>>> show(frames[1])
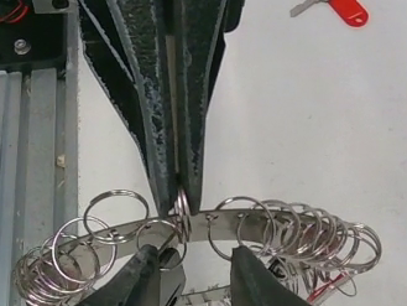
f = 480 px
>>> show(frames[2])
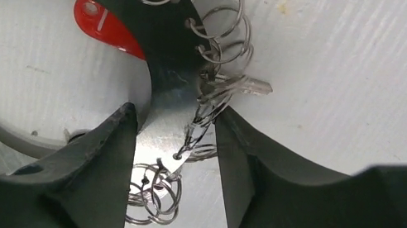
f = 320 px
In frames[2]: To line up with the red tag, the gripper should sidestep left.
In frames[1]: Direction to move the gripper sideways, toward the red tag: right.
